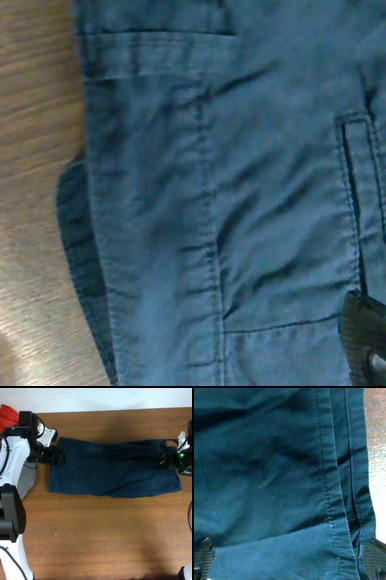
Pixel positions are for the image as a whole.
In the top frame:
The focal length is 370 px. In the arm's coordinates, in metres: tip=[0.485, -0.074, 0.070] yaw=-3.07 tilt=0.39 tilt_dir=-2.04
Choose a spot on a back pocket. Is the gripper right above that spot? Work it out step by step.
Back pocket: at (277, 205)
Going straight down, the gripper lands at: (128, 236)
Offset right in the image ~ 0.076 m
Offset up in the image ~ 0.012 m
Image right, in the arm's axes = (cos(yaw), sin(yaw)) = (cos(-3.07), sin(-3.07)) = (-0.997, -0.072)
Image up, in the arm's axes = (-sin(yaw), cos(yaw)) = (0.072, -0.997)
Move = offset right * image right + offset up * image up = 0.076 * (-0.997, -0.072) + 0.012 * (0.072, -0.997) = (-0.075, -0.017) m
Target = tip + move = (0.485, -0.074) + (-0.075, -0.017) = (0.410, -0.091) m
Distance to move = sqrt((-0.075)**2 + (-0.017)**2) = 0.077 m
Lined up (within 0.02 m)? 0.077 >= 0.02, so no
